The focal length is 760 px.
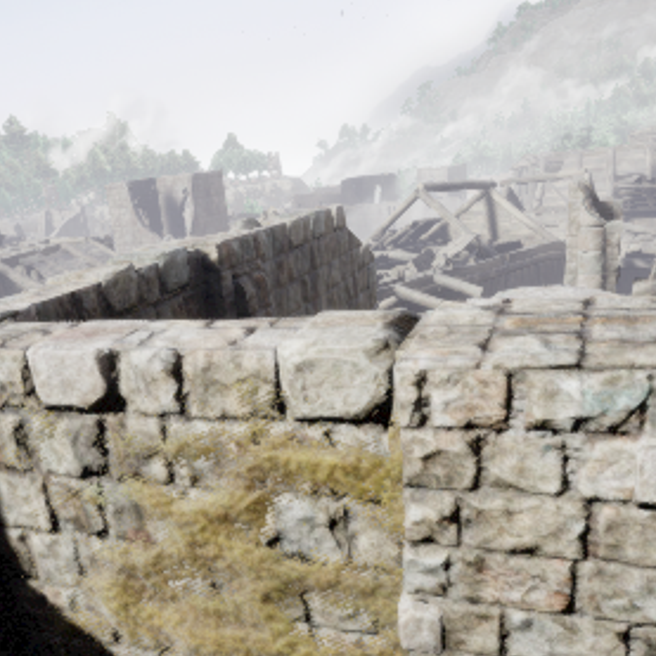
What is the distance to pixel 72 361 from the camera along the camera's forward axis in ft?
15.8

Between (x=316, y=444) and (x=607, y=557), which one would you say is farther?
(x=316, y=444)

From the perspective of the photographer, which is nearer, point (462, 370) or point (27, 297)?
point (462, 370)

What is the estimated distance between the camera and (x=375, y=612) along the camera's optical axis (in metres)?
4.54

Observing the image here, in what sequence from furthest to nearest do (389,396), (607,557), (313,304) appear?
(313,304) → (389,396) → (607,557)

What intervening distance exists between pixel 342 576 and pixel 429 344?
1580 mm

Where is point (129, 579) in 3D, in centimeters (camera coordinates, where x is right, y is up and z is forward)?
(-144, -181, 513)

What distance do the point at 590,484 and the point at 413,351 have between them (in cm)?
107

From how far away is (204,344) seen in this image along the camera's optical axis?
468cm

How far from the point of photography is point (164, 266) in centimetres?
876

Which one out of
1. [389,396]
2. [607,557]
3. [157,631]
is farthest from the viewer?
[157,631]

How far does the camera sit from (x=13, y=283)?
111ft

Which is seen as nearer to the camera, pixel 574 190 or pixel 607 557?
pixel 607 557

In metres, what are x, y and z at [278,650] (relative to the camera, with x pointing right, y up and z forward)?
(-0.34, -2.19, 4.85)

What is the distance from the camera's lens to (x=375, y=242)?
137 ft

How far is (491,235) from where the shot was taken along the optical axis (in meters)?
41.9

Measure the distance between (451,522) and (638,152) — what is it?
62178 mm

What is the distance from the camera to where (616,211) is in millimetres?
22696

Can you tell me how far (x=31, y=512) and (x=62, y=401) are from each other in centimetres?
102

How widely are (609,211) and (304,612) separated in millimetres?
20202

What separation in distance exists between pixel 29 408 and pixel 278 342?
6.22 feet

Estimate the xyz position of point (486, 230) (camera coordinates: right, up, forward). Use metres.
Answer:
(7.99, 4.63, 42.08)

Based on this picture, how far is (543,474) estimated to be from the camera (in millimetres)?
3743
